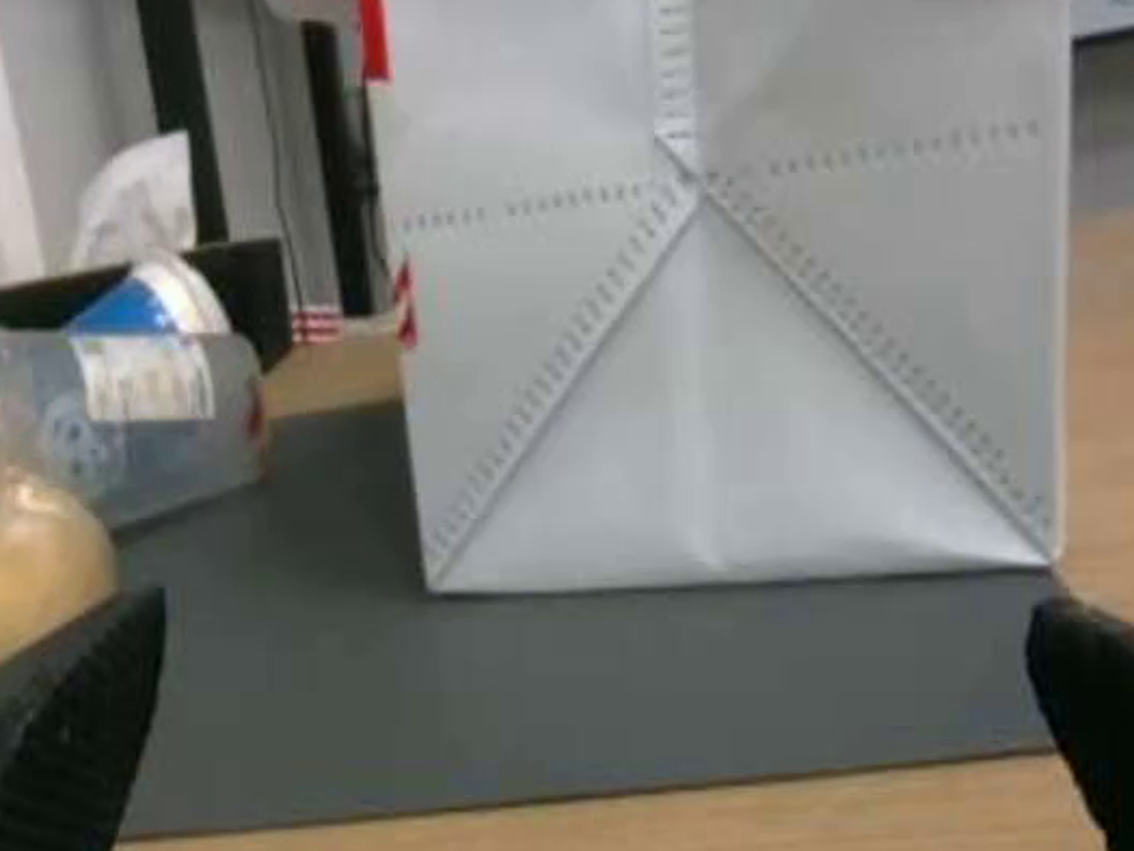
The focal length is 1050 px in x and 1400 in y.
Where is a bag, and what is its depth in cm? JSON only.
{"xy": [718, 102], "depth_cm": 28.2}
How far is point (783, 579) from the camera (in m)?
0.301
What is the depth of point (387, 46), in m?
0.302
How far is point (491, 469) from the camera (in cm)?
32.4
